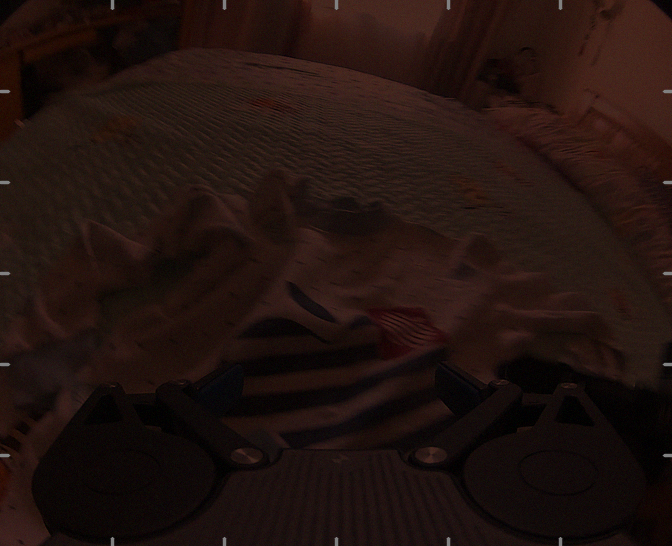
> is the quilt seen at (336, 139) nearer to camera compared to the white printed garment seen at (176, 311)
No
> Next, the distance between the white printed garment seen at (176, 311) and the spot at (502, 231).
415 millimetres
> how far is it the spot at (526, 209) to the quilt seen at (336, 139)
375 millimetres
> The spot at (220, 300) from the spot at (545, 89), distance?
2655 millimetres
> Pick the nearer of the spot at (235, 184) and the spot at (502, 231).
The spot at (235, 184)
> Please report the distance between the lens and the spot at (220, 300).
187 millimetres
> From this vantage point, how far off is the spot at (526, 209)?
510 millimetres
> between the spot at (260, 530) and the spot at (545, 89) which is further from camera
The spot at (545, 89)
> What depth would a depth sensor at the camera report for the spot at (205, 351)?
174 millimetres
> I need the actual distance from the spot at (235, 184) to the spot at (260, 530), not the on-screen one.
321 millimetres
